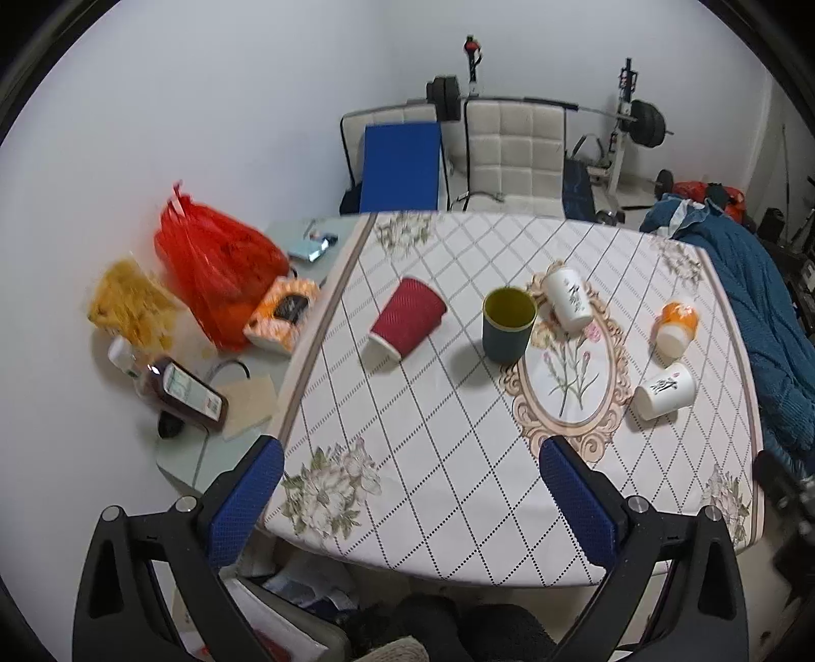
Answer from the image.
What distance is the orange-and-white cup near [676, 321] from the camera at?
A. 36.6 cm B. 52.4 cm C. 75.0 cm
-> A
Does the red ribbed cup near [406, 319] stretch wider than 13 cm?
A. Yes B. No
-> B
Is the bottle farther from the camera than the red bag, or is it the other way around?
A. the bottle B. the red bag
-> B
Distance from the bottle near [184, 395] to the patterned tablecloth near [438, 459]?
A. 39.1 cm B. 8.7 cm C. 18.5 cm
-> A
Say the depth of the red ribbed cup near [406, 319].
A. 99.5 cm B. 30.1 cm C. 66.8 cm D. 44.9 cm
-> D
